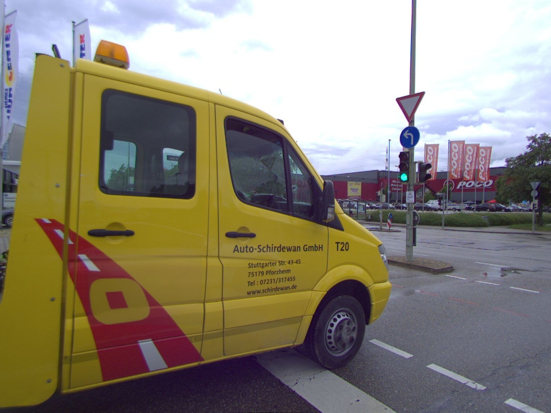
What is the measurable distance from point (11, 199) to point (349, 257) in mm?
2569

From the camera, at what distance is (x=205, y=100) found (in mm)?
2472

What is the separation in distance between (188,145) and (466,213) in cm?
4115

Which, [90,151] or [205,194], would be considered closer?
[90,151]

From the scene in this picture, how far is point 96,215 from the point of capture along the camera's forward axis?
78.8 inches

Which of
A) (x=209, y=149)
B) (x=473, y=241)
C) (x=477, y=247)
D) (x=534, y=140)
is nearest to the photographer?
(x=209, y=149)

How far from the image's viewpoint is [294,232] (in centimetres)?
283

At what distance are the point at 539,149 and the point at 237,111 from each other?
140 feet

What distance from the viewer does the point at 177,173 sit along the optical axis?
2.31 metres

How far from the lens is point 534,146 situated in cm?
3613

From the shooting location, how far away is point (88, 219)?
1971 mm

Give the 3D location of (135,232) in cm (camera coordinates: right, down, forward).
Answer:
(-88, 16, 212)

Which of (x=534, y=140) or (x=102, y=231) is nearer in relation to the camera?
(x=102, y=231)

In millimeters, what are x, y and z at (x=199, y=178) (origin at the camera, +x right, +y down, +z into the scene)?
(-535, -186, 2369)

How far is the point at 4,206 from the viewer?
1.78m

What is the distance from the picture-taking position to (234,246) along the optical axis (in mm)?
2506

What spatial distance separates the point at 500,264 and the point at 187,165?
10697mm

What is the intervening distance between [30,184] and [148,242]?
0.71m

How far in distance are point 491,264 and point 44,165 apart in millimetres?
11217

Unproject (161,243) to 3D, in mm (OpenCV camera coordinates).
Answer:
(-742, 233, 2196)

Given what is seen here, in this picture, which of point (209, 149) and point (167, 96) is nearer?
point (167, 96)

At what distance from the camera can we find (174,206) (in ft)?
7.45

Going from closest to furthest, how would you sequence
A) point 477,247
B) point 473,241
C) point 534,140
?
point 477,247 < point 473,241 < point 534,140
